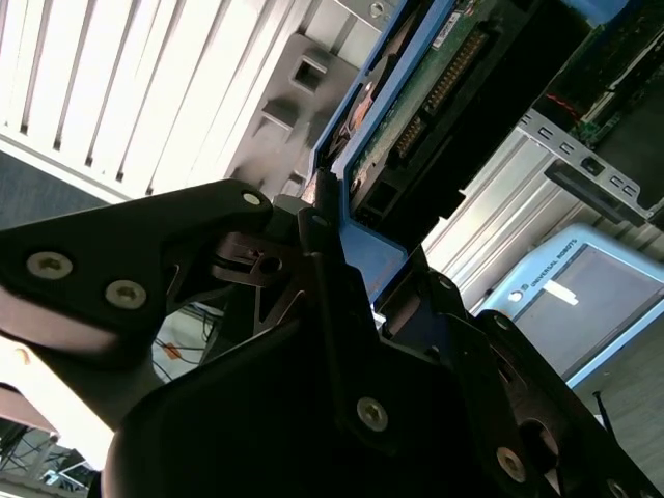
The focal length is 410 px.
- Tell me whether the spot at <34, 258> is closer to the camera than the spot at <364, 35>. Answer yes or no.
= Yes
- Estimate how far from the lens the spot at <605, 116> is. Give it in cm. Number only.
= 44
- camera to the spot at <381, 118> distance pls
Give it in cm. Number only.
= 15
